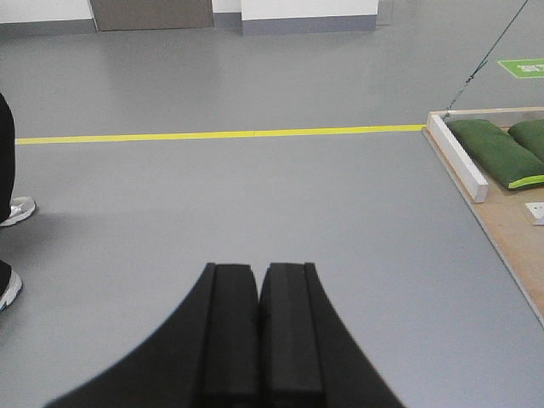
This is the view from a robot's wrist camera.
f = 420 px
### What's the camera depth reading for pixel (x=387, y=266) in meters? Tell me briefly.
1.25 metres, roughly.

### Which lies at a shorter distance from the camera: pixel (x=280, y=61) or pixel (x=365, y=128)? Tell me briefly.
I'd say pixel (x=365, y=128).

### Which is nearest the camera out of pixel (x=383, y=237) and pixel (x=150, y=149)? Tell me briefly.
Pretty sure it's pixel (x=383, y=237).

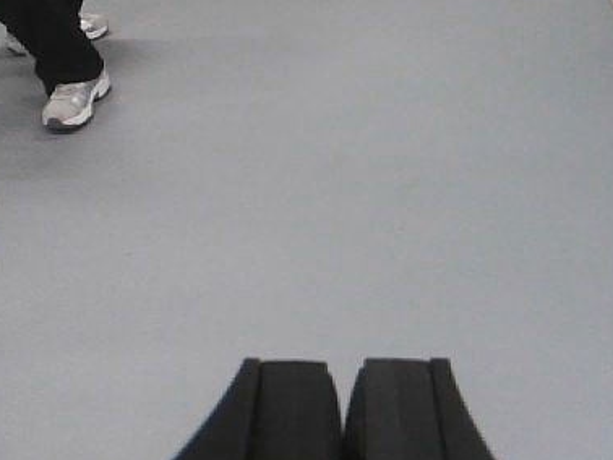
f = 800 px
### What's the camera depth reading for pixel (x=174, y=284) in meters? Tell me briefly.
1.51 metres, roughly.

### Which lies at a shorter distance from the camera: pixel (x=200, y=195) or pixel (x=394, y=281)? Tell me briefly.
I'd say pixel (x=394, y=281).

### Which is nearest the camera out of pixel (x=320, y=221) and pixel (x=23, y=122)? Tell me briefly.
Pretty sure it's pixel (x=320, y=221).

